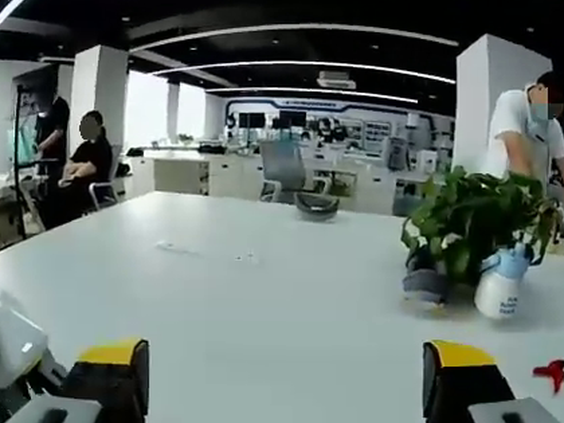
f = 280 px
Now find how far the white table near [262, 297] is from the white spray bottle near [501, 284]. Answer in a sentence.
From the white spray bottle near [501, 284] to the white table near [262, 297] it is 47.0 centimetres.

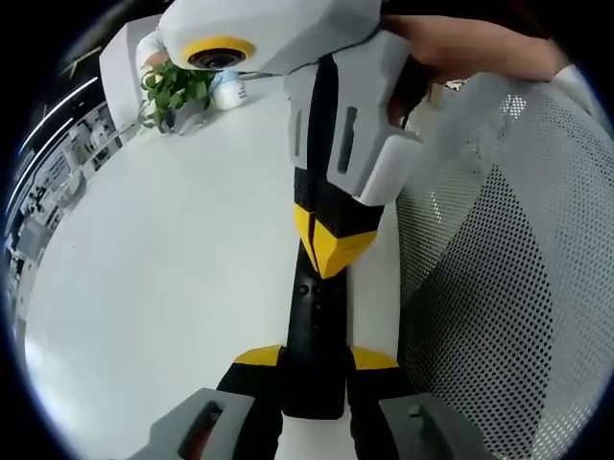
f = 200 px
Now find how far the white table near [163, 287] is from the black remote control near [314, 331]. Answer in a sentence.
From the black remote control near [314, 331] to the white table near [163, 287] it is 14.7 centimetres.

